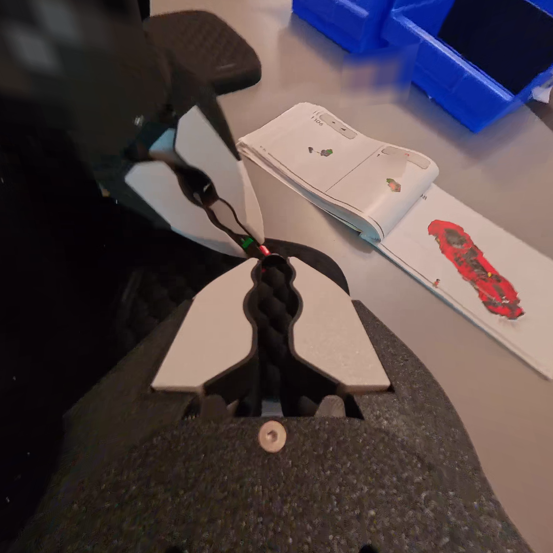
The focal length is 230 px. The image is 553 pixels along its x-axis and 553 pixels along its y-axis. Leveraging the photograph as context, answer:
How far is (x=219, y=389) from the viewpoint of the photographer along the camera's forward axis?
6.6 cm

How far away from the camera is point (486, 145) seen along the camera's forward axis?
31.6 centimetres

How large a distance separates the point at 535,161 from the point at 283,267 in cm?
39.3

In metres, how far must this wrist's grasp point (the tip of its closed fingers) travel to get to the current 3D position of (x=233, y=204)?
0.048

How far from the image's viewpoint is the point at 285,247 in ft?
0.647

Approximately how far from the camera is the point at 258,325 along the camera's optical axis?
0.168 meters

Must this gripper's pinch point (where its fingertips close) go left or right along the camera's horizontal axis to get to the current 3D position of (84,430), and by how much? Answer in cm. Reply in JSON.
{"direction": "left", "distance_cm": 4.4}

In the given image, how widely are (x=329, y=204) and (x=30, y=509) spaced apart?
0.371 m

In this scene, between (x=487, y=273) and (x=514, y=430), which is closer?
(x=514, y=430)

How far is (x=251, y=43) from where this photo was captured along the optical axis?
36.4cm

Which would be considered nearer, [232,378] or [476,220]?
[232,378]

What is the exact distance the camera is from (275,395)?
15.7 centimetres

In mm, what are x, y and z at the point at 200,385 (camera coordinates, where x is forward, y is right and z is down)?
(64, -21, 30)

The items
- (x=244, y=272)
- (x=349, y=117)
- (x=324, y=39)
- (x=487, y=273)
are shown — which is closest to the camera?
(x=244, y=272)

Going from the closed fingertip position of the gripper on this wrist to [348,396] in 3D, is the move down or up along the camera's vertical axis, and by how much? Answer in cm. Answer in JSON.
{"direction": "down", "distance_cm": 4.1}

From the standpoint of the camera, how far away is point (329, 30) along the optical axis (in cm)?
38.0

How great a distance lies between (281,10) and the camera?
423 millimetres

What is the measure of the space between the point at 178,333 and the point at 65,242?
185mm

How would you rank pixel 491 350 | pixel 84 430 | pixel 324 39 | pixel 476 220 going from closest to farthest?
1. pixel 84 430
2. pixel 491 350
3. pixel 476 220
4. pixel 324 39

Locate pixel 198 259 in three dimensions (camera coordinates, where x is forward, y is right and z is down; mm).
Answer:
(185, -63, -14)

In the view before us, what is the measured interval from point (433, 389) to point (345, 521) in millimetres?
41

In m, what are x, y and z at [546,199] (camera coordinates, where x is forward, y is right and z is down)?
(0.283, 0.329, -0.094)

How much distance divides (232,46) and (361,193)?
285 mm

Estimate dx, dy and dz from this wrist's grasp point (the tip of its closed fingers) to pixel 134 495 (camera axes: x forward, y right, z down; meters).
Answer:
(-0.103, -0.024, 0.048)

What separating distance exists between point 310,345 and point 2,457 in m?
0.244

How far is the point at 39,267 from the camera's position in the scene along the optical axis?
0.577ft

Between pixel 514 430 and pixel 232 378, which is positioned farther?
pixel 514 430
